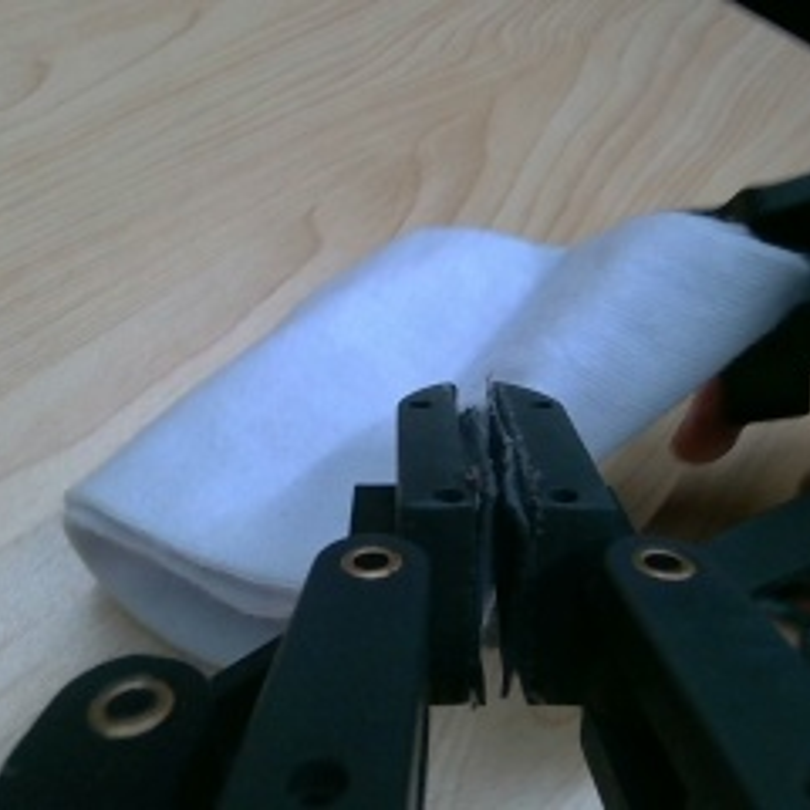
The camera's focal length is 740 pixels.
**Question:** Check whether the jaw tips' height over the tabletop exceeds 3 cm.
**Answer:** Yes.

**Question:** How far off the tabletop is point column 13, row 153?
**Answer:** About 0.0 cm.

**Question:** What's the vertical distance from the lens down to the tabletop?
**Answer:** About 14.4 cm.

